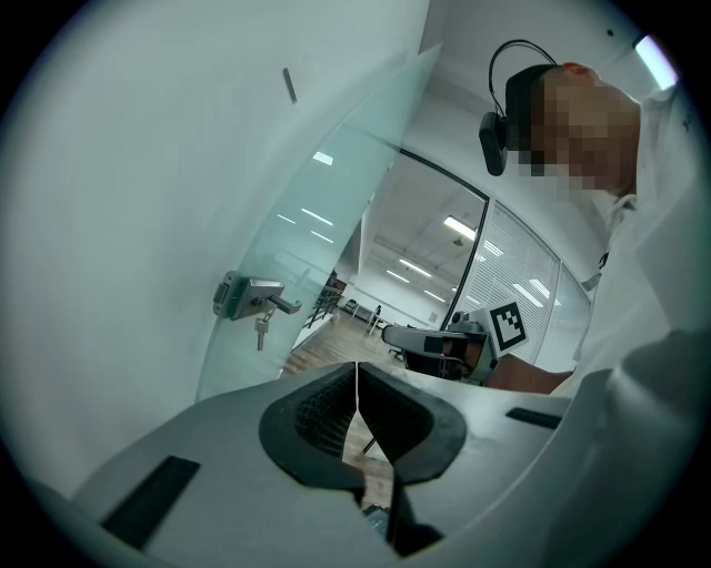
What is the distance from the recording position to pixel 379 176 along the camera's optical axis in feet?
3.234

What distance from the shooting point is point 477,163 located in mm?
1078

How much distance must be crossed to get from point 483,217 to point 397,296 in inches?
147.77

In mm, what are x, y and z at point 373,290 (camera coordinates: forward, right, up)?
(4763, 504, -181)

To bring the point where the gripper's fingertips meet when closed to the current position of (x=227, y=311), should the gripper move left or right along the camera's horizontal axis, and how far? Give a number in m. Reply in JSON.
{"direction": "left", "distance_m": 0.214}

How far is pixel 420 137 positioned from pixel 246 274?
5.394 ft

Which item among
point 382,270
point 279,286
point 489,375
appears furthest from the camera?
point 382,270

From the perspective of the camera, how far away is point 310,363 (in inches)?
83.72

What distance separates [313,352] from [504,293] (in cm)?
255.2

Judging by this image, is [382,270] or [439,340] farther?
[382,270]

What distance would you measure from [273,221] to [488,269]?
4.598 feet

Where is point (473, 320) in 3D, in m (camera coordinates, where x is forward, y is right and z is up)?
(0.218, 0.175, -0.054)

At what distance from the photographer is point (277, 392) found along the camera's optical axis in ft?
0.211

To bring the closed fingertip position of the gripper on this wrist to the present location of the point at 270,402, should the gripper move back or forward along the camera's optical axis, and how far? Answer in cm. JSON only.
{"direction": "back", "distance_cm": 5.5}

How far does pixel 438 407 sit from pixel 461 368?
0.170 metres

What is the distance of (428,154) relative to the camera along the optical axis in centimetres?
108.7

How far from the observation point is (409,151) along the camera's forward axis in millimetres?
1093

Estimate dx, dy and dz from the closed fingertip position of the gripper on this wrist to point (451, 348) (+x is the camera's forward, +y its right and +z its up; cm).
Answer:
(7.5, 11.0, -2.8)

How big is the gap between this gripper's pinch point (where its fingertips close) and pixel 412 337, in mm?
112

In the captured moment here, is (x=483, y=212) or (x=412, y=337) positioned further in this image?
(x=483, y=212)

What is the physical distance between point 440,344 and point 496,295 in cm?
133.1

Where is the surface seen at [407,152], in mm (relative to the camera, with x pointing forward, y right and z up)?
(1110, 406, 1051)

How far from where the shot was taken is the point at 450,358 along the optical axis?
0.589 feet

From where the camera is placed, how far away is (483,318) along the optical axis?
0.622ft

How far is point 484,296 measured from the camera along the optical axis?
42.35 inches

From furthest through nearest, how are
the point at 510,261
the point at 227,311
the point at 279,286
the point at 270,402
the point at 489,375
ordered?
1. the point at 510,261
2. the point at 279,286
3. the point at 227,311
4. the point at 489,375
5. the point at 270,402

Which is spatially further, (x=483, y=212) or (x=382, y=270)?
(x=382, y=270)
